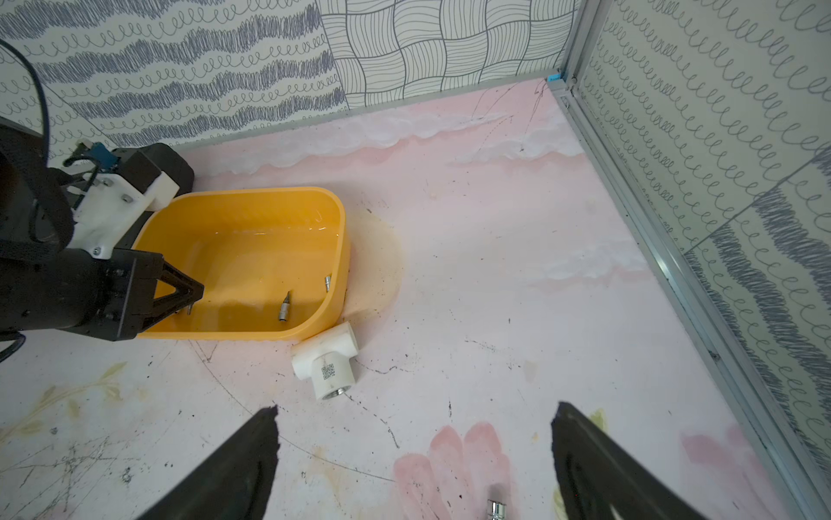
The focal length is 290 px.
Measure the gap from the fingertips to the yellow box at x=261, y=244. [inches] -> approx. 14.1 inches
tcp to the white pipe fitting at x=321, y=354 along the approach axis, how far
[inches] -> approx. 5.8 inches
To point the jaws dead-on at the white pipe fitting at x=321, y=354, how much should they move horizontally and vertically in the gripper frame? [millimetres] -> 88 millimetres left and 118 millimetres down
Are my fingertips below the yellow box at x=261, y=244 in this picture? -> yes
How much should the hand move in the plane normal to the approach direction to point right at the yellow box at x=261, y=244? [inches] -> 8.0 inches left and 2.9 inches down
